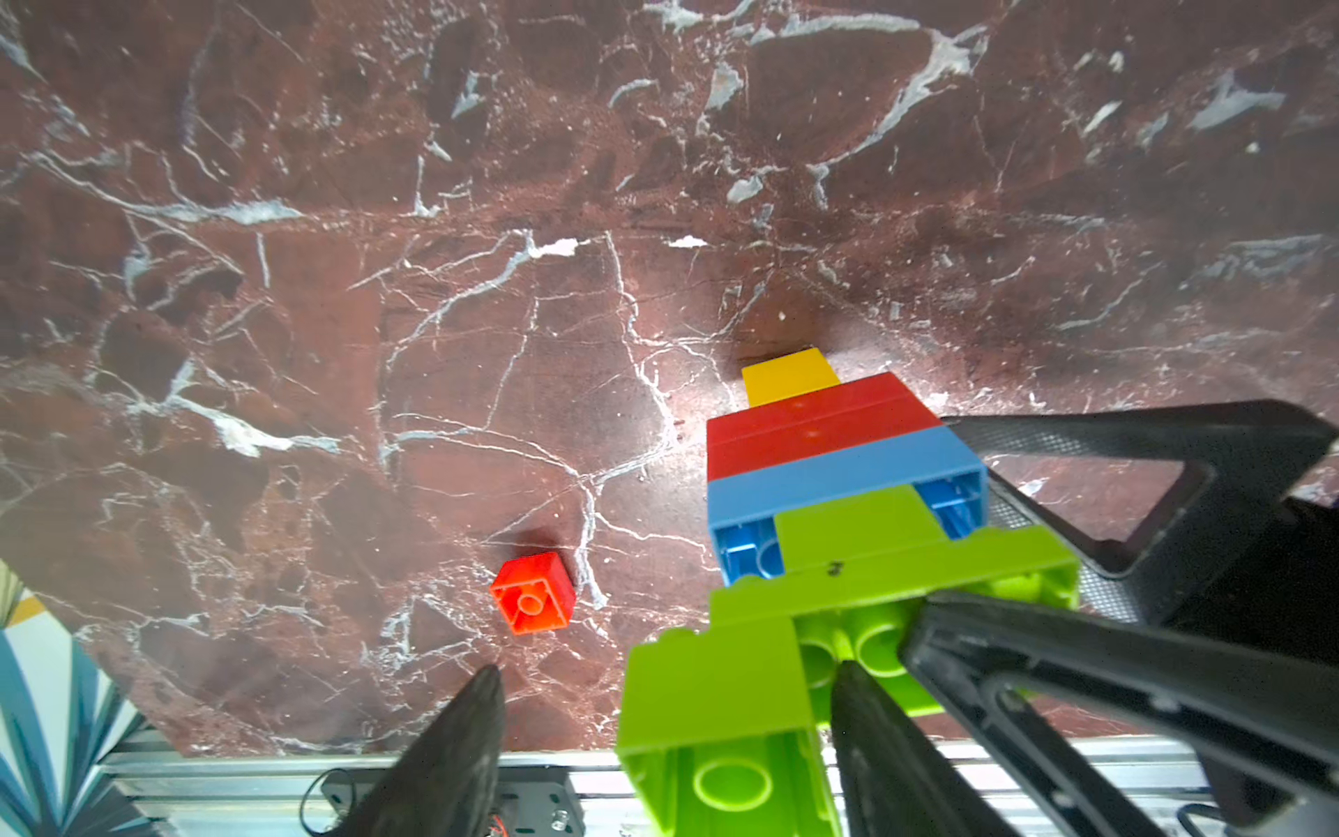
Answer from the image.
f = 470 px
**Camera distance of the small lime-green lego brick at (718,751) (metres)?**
0.077 m

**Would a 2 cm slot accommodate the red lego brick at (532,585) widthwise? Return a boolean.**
False

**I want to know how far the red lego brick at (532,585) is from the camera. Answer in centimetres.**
24.3 cm

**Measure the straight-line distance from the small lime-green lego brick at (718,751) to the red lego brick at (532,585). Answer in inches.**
7.3 in

